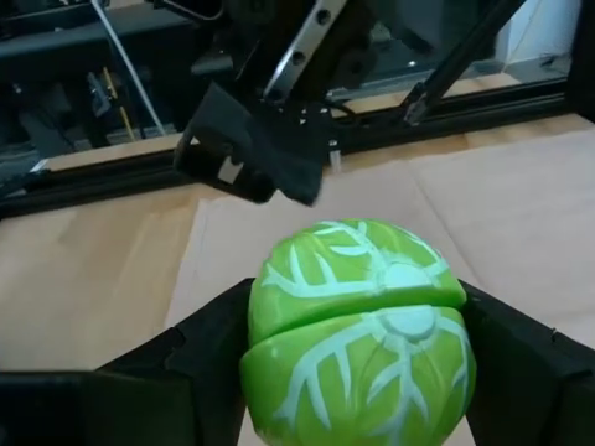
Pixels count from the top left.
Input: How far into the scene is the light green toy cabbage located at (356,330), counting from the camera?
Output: Around 6.7cm.
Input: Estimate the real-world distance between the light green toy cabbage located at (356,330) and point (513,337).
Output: Just about 2.8cm.
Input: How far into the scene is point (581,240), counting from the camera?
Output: Close to 29.3cm.
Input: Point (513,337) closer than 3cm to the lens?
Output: no
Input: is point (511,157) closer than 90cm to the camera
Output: yes
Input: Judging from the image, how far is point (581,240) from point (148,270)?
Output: My estimate is 35.8cm.
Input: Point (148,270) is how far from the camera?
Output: Point (148,270) sits about 36.4cm away.
